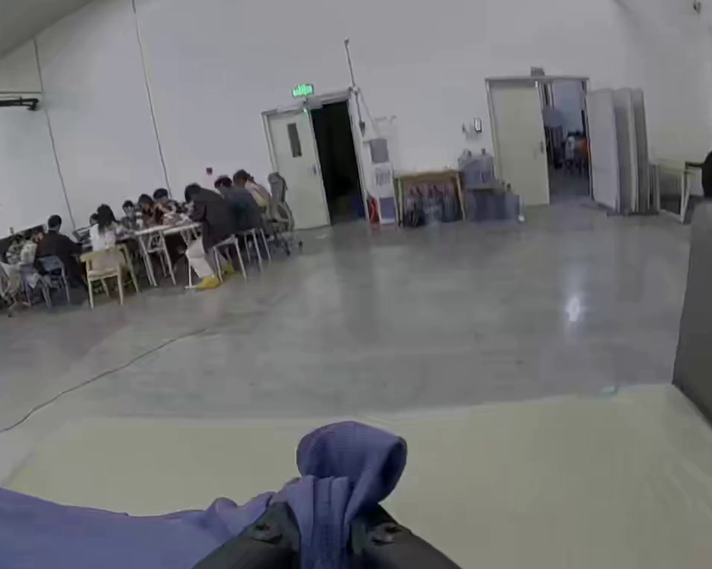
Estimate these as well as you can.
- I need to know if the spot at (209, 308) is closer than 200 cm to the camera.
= nope
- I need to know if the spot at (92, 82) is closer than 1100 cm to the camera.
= yep
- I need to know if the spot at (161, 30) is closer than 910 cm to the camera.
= yep
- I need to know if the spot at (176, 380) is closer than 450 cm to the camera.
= yep
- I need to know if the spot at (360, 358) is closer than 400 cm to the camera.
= yep
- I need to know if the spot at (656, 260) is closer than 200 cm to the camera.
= nope
